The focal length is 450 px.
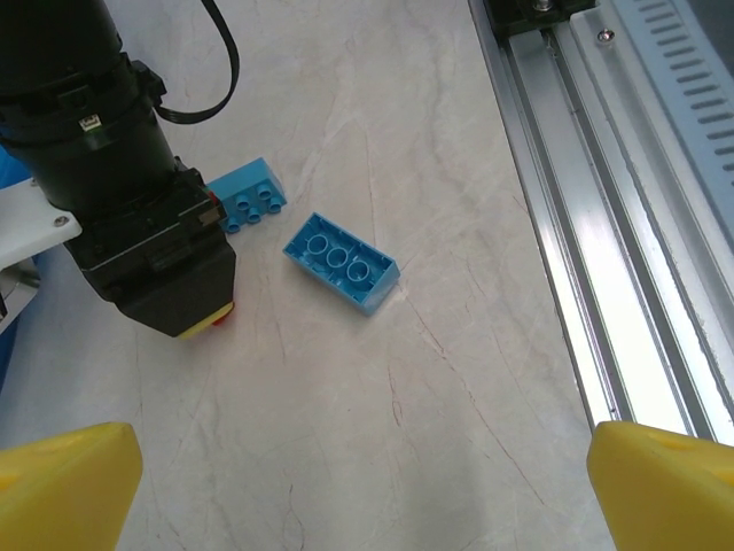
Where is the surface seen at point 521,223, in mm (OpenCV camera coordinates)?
(94, -32, 264)

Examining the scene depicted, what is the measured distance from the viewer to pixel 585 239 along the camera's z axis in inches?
9.91

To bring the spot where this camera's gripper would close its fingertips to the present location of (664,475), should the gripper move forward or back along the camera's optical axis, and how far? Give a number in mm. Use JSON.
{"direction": "back", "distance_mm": 21}

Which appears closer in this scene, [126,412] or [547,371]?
[547,371]

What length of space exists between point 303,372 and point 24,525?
0.657 ft

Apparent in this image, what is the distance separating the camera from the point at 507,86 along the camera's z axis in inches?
12.10

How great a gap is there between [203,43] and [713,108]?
40.2 cm

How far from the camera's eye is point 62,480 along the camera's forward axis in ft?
0.23

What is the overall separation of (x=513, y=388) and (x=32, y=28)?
0.24 m

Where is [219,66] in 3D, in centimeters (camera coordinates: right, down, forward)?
(-12.4, -18.6, 39.4)

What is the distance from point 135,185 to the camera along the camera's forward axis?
195 millimetres

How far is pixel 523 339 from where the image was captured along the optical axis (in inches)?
9.36

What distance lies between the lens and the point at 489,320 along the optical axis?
24.6cm

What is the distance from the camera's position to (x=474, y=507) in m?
0.21

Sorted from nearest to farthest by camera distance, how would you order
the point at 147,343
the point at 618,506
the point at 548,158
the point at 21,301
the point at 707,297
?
the point at 618,506
the point at 21,301
the point at 707,297
the point at 548,158
the point at 147,343

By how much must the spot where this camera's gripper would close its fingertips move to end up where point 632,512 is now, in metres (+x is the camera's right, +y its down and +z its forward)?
(0.048, 0.007, -0.013)

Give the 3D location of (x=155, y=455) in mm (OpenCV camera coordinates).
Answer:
(-122, 106, 266)

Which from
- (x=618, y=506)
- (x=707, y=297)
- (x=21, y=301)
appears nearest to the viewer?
(x=618, y=506)

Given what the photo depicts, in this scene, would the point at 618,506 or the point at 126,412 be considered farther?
the point at 126,412

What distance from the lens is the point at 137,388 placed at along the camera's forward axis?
28.7 centimetres

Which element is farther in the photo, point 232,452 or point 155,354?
point 155,354

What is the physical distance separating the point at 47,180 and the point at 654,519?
0.22m

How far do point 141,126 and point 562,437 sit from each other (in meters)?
0.24

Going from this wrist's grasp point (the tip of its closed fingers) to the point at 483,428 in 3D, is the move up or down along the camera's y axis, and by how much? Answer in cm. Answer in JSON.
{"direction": "down", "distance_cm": 4.1}

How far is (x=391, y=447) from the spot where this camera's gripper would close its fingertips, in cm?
15.1

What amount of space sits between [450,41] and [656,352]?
25.5 cm

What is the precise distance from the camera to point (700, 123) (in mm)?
260
